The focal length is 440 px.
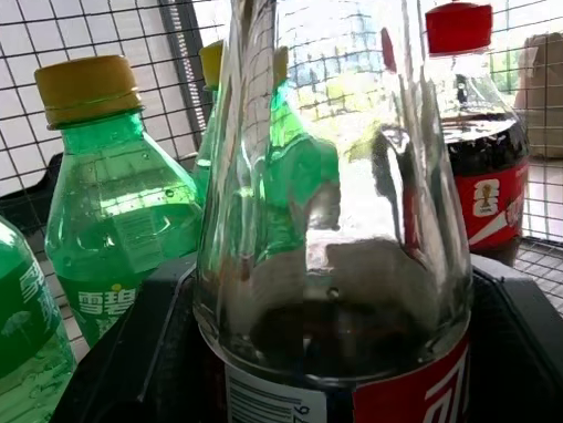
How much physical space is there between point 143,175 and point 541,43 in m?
0.438

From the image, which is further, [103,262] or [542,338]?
[103,262]

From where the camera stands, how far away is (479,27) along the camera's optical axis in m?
0.160

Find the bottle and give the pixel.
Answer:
(334, 300)

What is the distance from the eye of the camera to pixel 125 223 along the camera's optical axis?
0.460 feet

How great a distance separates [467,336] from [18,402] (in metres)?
0.131

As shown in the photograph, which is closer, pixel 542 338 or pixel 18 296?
pixel 542 338

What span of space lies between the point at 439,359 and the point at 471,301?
0.044 ft

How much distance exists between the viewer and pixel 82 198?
5.58 inches

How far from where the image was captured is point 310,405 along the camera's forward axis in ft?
0.194

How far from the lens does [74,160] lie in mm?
147

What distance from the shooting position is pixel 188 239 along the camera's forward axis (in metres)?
0.149

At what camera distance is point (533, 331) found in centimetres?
6.2

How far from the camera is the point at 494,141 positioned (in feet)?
0.521

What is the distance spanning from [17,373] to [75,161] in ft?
0.226

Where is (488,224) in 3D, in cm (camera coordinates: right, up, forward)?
(7.8, -0.5, 16.2)

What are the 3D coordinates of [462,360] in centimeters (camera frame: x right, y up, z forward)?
(2.8, -2.3, 6.6)

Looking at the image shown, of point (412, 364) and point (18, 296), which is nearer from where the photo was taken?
point (412, 364)
